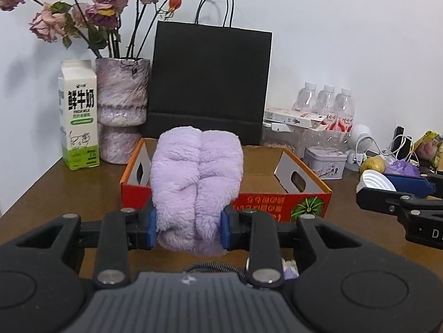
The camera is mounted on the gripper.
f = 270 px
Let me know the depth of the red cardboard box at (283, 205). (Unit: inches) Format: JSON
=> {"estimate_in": 14.7}
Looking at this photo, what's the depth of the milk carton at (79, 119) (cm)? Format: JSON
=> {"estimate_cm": 52.4}
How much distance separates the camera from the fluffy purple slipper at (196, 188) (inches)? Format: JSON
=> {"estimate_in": 5.2}
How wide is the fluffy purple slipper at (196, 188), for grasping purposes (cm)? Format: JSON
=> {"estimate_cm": 4.4}
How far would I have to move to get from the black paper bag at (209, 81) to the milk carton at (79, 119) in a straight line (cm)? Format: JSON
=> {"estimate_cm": 28.7}
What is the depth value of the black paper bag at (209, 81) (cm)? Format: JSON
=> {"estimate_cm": 56.1}
